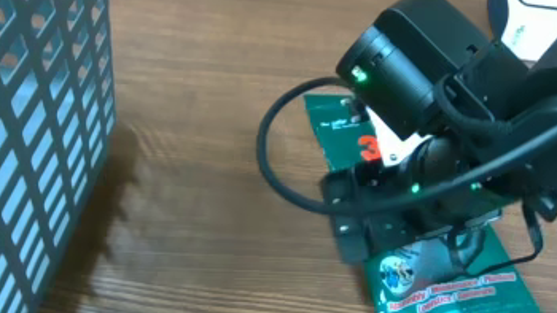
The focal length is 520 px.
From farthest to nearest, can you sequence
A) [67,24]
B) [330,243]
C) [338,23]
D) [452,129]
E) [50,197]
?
[338,23], [330,243], [50,197], [67,24], [452,129]

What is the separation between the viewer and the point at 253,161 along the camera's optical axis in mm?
492

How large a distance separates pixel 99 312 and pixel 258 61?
12.46 inches

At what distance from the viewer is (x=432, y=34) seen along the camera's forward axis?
0.838 ft

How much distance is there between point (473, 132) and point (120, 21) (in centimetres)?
47.8

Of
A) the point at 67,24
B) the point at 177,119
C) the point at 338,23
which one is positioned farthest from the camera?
the point at 338,23

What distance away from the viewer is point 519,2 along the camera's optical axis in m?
0.60

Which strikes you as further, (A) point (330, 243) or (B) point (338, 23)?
(B) point (338, 23)

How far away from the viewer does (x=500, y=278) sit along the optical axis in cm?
40.9

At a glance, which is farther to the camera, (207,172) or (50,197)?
(207,172)

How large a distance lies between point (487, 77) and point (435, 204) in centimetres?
8.7

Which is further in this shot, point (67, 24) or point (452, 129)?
point (67, 24)

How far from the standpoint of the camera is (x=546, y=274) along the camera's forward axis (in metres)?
0.44

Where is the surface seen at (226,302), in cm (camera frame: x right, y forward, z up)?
(-3.9, 40.0, -11.3)

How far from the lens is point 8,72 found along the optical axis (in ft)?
0.86

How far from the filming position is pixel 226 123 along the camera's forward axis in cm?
52.0

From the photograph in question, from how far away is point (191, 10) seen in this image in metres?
0.63

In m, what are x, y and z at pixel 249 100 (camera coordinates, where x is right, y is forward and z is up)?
(-0.030, 0.543, 0.058)

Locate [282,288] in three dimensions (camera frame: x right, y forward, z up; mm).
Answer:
(4, 412, -106)

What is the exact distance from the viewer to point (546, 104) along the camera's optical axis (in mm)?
209

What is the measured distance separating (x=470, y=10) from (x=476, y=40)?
0.47 meters

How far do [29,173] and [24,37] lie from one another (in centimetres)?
8.2

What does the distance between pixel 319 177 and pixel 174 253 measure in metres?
0.15
